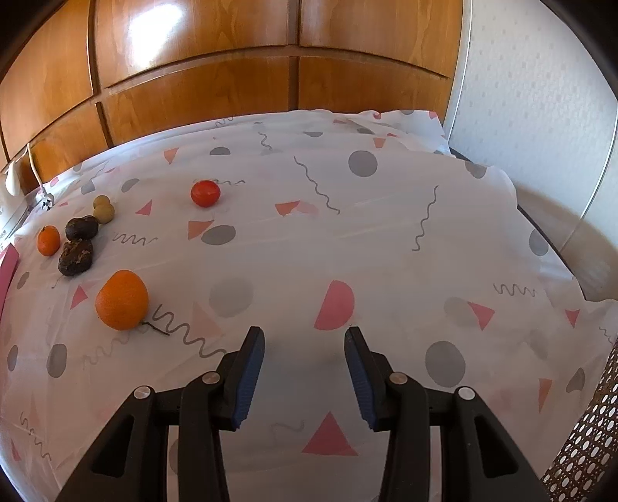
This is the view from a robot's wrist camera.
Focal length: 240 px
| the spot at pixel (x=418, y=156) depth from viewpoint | 21.7cm |
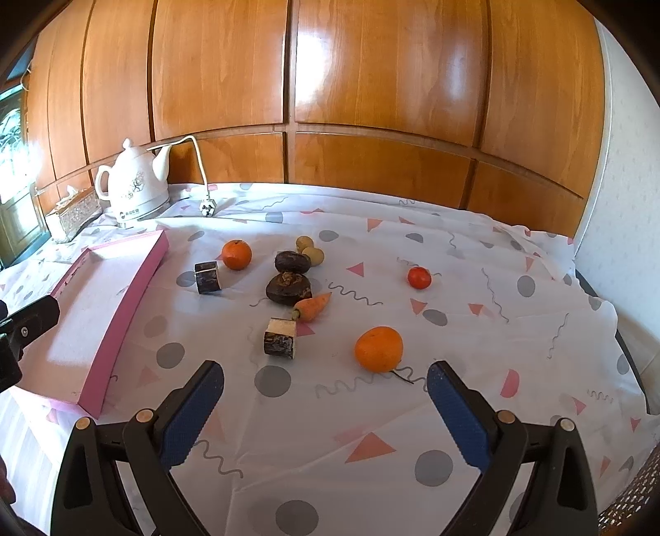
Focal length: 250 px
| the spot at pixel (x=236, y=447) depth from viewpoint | 14.7cm |
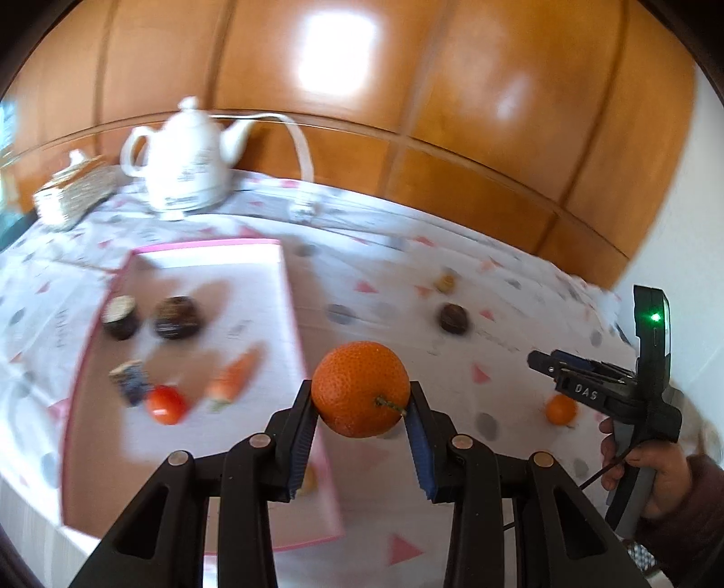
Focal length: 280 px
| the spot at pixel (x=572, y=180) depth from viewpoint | 42.1cm |
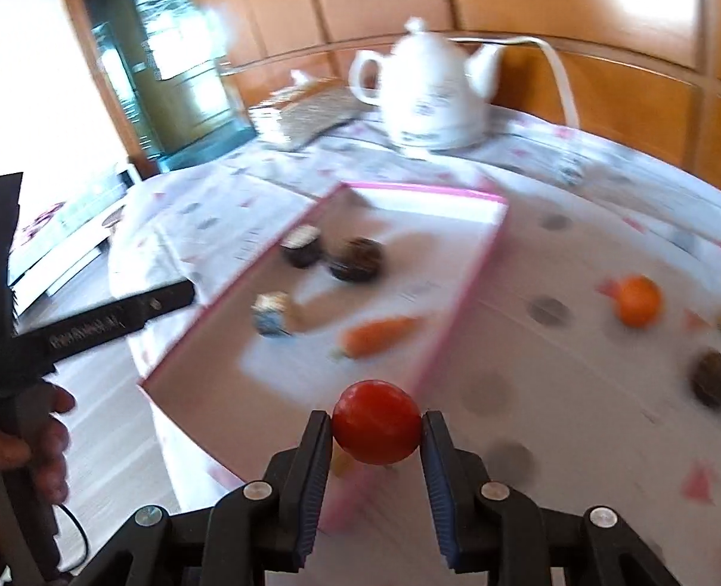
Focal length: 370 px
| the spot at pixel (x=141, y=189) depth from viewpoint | 62.9cm |
